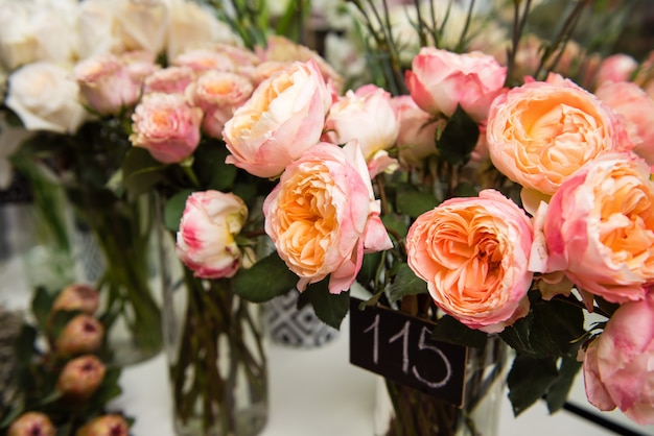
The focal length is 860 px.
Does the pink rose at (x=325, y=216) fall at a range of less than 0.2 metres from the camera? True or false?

false

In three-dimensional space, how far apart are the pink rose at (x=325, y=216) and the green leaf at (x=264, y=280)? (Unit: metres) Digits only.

0.082

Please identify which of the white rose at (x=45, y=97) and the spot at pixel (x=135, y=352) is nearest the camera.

white rose at (x=45, y=97)

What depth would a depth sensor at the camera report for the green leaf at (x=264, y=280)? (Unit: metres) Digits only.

0.561

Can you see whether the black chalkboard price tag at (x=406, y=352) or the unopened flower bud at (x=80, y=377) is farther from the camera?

unopened flower bud

